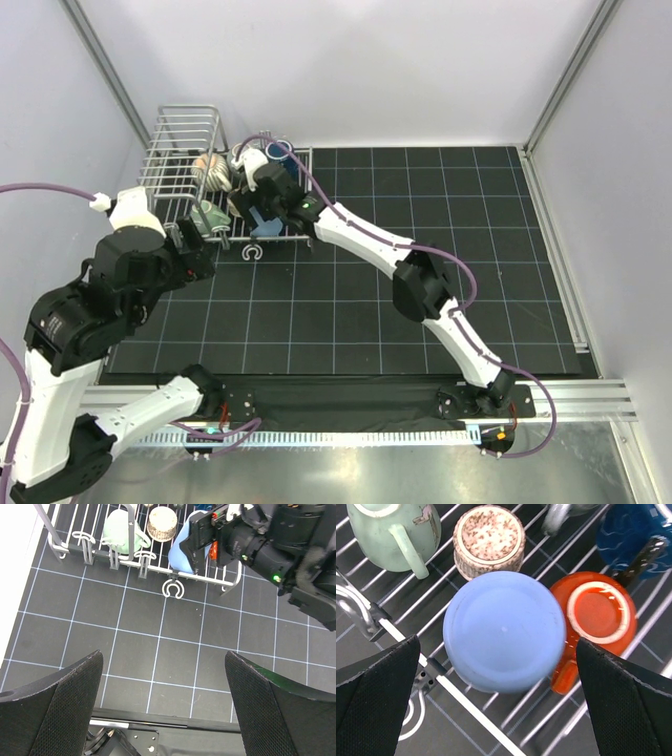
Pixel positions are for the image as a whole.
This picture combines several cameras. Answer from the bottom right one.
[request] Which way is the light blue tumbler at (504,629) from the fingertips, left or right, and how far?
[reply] 0.004 m right
